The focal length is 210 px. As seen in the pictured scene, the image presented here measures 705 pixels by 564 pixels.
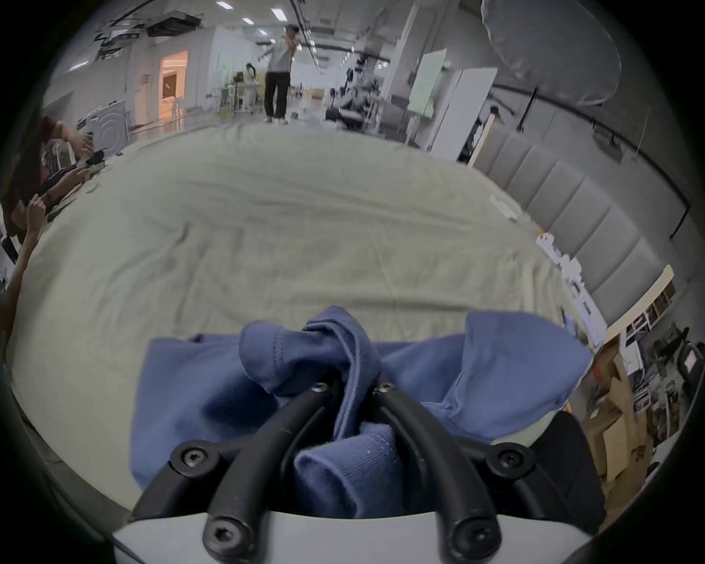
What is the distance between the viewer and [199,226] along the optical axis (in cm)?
20.0

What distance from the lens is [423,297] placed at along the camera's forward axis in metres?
0.21

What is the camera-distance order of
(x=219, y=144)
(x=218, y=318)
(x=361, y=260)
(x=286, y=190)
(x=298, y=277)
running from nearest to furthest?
1. (x=218, y=318)
2. (x=298, y=277)
3. (x=361, y=260)
4. (x=286, y=190)
5. (x=219, y=144)

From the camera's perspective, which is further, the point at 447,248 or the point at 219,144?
the point at 219,144

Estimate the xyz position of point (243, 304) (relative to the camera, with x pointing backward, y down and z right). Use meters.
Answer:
(-0.160, 0.018, -0.092)

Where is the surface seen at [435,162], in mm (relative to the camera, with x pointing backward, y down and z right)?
(-625, -427, 292)

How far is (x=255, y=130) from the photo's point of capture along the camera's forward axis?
1.557ft

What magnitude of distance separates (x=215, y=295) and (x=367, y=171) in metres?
0.37

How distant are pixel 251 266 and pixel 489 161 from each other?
118.2cm

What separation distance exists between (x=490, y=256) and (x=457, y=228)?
7.7 centimetres

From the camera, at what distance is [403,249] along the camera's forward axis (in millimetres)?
256

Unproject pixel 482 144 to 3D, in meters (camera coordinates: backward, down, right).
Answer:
(-0.818, -0.740, 0.693)

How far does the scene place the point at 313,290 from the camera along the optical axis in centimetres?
18.7

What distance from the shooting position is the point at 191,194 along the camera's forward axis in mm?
233

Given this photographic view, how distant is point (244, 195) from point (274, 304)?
185 mm

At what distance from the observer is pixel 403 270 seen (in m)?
0.23

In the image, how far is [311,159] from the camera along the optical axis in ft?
1.23

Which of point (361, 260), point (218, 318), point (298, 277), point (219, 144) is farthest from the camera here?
point (219, 144)

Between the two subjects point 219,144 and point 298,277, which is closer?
point 298,277

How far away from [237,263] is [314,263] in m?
0.08

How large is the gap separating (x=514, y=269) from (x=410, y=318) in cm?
27.9

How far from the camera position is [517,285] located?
286 mm

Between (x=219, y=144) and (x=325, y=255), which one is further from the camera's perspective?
(x=219, y=144)
